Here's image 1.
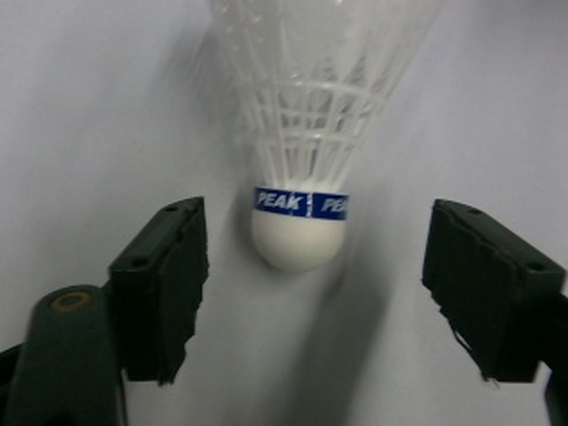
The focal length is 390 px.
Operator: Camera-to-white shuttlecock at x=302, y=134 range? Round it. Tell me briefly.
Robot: About 9 cm from the camera.
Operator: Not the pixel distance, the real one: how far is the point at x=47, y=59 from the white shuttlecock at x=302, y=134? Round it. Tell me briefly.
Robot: Roughly 9 cm.
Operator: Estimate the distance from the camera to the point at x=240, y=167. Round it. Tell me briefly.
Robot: Its depth is about 12 cm.
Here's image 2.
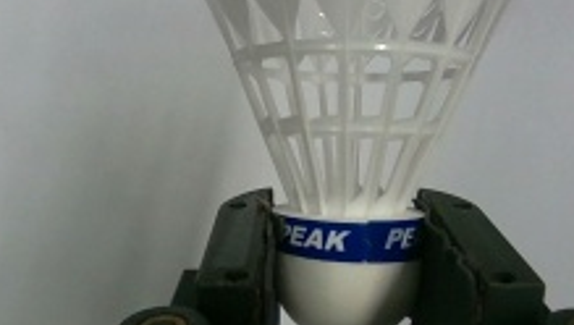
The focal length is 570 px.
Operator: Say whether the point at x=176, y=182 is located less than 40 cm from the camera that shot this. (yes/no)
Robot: yes
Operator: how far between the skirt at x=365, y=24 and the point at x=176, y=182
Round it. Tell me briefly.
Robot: Around 18 cm, point to point.
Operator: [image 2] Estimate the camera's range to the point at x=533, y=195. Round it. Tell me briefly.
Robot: 25 cm from the camera.
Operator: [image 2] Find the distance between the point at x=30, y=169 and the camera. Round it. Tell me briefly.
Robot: Close to 23 cm.
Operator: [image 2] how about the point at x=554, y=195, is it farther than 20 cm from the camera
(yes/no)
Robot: yes
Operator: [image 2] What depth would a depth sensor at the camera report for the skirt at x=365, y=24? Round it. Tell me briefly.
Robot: It's roughly 7 cm from the lens.
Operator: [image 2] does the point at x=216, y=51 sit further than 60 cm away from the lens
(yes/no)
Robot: no
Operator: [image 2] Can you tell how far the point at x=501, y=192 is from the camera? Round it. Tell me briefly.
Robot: Roughly 25 cm.
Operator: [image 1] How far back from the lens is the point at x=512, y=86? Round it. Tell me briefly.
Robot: Approximately 14 cm.
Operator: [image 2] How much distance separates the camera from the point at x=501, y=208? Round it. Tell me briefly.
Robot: Somewhere near 24 cm.
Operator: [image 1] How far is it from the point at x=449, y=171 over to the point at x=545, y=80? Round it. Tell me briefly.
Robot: approx 6 cm
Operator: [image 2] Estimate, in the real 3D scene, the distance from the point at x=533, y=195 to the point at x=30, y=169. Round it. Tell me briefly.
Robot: Somewhere around 21 cm.
